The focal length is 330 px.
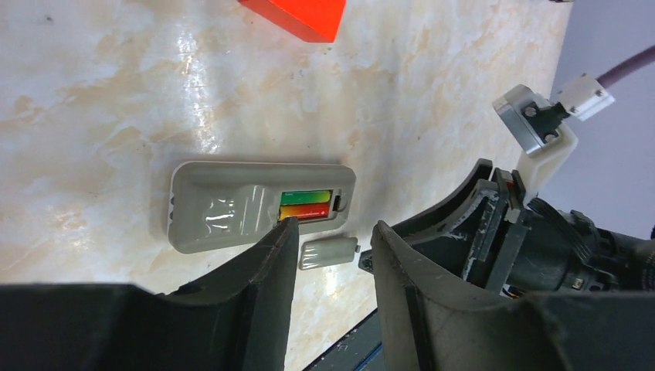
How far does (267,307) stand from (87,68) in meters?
0.129

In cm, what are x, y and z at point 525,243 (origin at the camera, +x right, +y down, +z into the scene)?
(12.8, 3.9, 22.0)

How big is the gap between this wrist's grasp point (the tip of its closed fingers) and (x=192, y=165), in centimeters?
8.0

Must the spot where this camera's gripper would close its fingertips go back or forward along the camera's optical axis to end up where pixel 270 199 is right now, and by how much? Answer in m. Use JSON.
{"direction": "forward", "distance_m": 0.049}

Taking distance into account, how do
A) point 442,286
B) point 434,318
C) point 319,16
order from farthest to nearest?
point 319,16 → point 442,286 → point 434,318

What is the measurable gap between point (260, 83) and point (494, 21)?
12.20 inches

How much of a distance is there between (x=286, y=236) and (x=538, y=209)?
0.194 meters

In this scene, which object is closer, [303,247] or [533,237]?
[533,237]

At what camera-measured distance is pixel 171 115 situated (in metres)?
0.166

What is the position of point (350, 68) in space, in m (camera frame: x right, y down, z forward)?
(0.012, -0.084, 0.240)

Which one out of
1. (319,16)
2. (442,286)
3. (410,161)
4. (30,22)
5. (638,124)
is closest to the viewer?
(442,286)

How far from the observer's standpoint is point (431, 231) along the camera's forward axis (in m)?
0.242

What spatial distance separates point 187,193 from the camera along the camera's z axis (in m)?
0.167

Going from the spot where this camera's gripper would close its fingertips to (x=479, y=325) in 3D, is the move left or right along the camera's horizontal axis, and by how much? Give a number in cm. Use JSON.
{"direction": "right", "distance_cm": 2.0}

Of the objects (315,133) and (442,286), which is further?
(315,133)

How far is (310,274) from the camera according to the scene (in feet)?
0.921

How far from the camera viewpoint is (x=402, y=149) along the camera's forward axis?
1.049 ft

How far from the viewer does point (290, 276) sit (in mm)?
121

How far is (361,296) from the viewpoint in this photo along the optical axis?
350mm

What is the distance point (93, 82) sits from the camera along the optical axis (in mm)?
140

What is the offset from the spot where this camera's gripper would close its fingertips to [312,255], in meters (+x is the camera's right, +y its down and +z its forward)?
(-0.017, 0.037, 0.121)

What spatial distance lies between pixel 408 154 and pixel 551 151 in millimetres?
140

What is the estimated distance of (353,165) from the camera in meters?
0.274

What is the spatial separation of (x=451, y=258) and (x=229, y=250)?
0.503 ft

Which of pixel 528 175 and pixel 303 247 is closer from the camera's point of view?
pixel 528 175

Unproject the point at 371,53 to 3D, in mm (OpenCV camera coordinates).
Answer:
(29, -99, 250)

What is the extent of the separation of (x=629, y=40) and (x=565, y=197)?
31.2 cm
